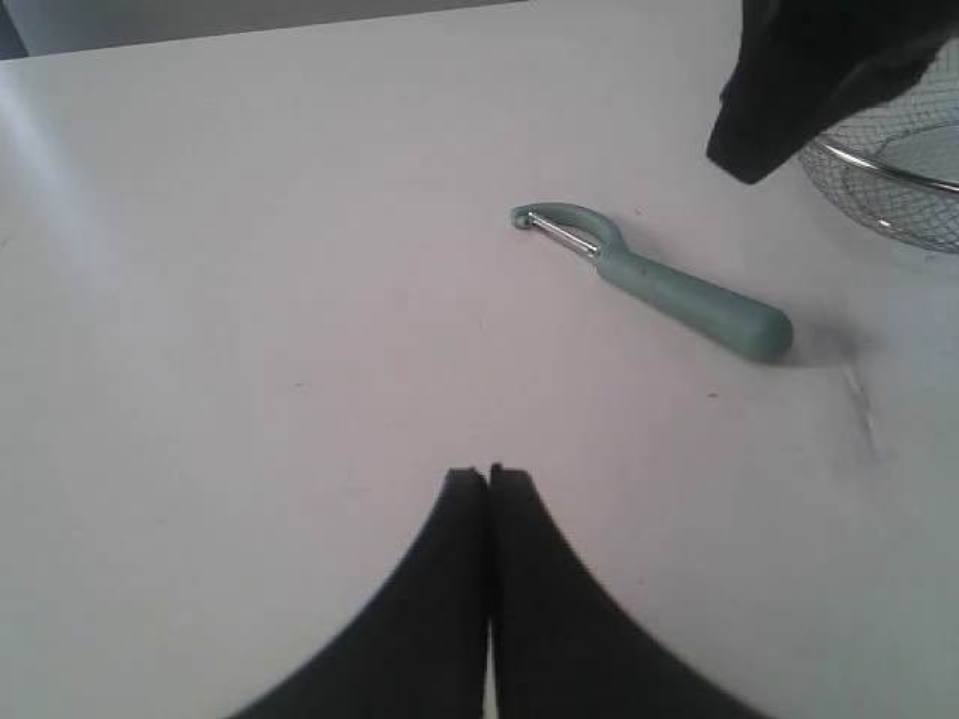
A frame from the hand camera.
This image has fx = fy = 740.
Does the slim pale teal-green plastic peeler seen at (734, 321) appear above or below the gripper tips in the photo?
above
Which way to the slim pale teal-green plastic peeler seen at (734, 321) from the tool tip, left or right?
right
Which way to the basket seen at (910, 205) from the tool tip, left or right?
right
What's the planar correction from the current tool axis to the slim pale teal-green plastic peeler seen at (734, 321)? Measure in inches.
4.1 in right, then 1.3 in down
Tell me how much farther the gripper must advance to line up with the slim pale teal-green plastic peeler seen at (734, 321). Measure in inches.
~7.2 in
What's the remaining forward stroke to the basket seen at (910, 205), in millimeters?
~276 mm
